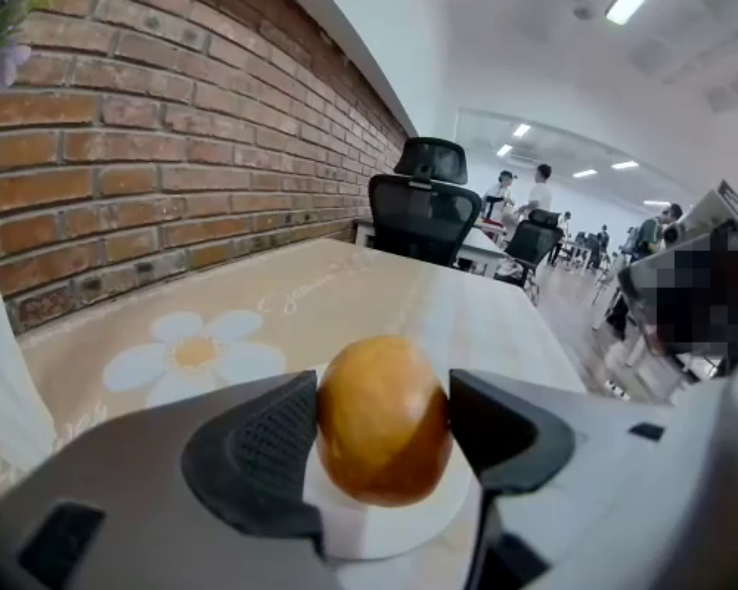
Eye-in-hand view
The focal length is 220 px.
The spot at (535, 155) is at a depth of 3728 millimetres.
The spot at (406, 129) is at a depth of 1355 millimetres.
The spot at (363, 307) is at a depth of 339 millimetres.
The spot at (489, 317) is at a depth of 357 millimetres.
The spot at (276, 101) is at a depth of 467 millimetres.
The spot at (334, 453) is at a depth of 84 millimetres.
